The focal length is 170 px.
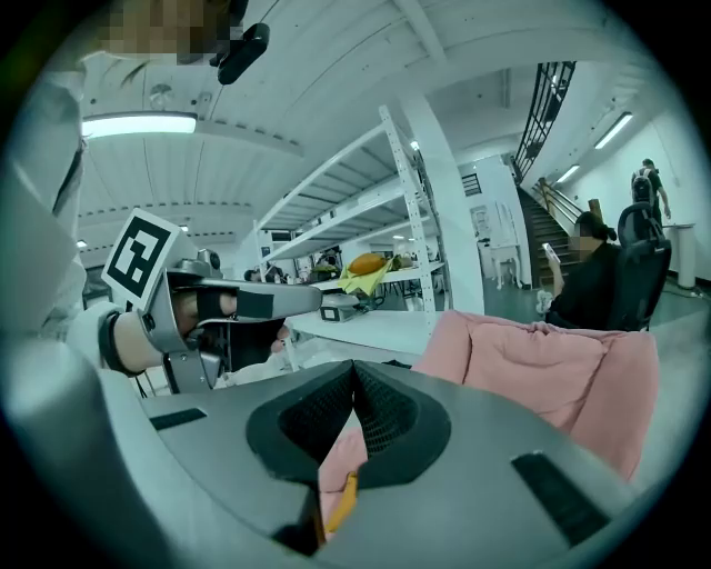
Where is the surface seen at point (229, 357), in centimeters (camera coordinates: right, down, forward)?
(-11.7, 7.1, 12.3)

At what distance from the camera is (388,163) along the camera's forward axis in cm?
112.6

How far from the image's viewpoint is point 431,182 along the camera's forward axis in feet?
3.363

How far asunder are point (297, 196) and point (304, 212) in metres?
0.433

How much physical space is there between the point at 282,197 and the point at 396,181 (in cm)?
230.6

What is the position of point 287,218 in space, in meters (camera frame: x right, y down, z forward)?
(-0.804, -0.699, 1.777)

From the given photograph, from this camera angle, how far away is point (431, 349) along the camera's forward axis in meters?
0.512

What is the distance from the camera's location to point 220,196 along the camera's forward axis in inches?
89.89

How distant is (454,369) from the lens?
44.7 centimetres

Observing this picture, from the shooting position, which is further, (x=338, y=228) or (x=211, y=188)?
(x=211, y=188)

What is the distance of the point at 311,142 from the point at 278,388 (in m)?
2.522

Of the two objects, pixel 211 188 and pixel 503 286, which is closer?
pixel 211 188

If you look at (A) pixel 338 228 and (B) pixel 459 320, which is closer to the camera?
(B) pixel 459 320

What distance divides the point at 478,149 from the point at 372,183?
14.645 ft

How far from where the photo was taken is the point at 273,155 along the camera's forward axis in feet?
5.408

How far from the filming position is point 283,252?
1.600m

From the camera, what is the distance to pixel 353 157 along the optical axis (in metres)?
0.973

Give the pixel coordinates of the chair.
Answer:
(544, 368)
